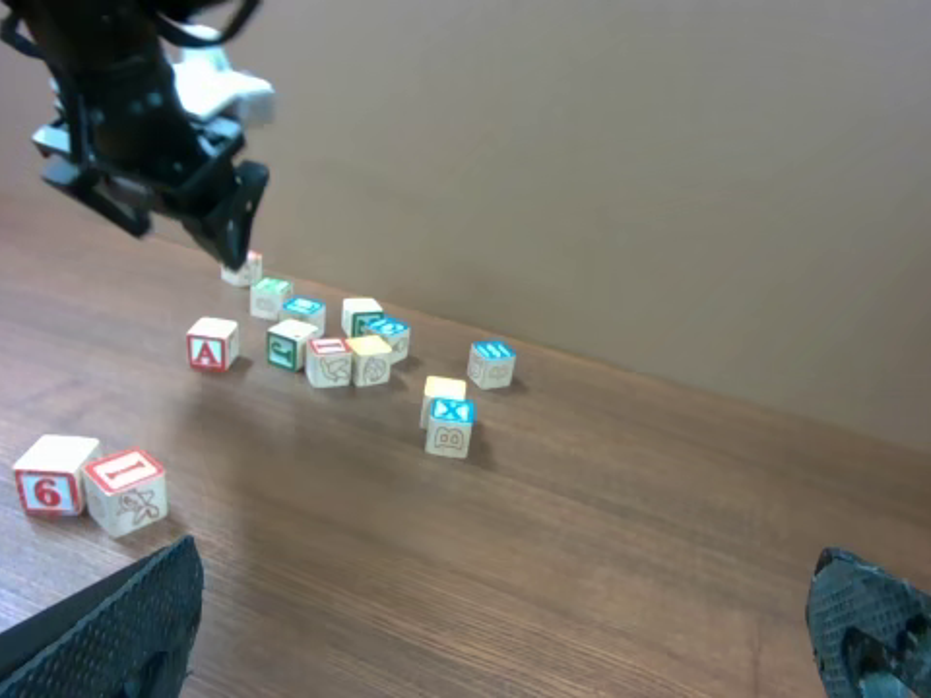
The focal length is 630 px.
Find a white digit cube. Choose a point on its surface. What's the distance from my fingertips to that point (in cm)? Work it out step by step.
Where the fingertips would meet: at (504, 578), depth: about 9.5 cm
White digit cube: at (493, 357), depth: about 54.2 cm
Ahead = object depth - fingertip depth = 54.2 - 9.5 = 44.7 cm
Right of the fingertips: about -1.1 cm
Down from the fingertips: about -2.6 cm
Total distance = sqrt(ahead^2 + right^2 + down^2) = sqrt(44.7^2 + (-1.1)^2 + (-2.6)^2) = 44.8 cm
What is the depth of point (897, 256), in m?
0.539
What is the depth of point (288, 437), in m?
0.432
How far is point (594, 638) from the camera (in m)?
0.322
